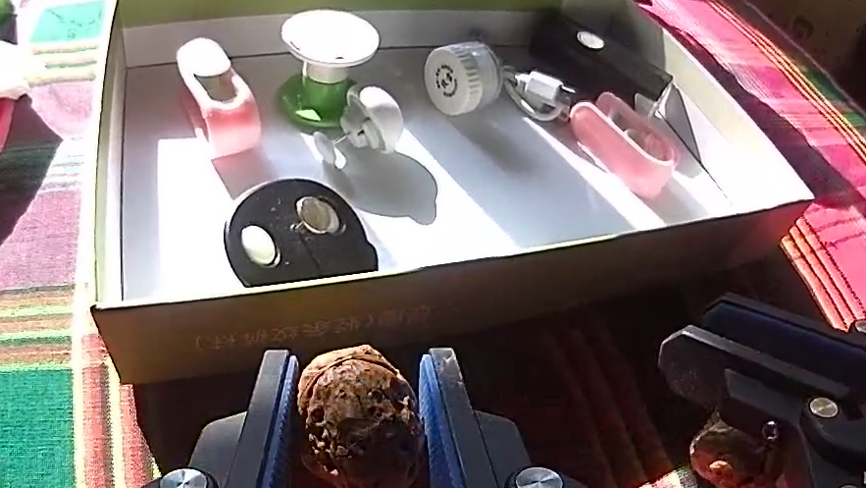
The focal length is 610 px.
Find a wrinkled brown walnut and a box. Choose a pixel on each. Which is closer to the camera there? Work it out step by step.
Wrinkled brown walnut: at (354, 398), depth ≈ 10.2 cm
Box: at (490, 221), depth ≈ 20.1 cm
Compare the depths: 10.2 < 20.1
Closer: wrinkled brown walnut
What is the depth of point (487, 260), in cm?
14.2
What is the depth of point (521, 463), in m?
0.084
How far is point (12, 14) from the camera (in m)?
0.262
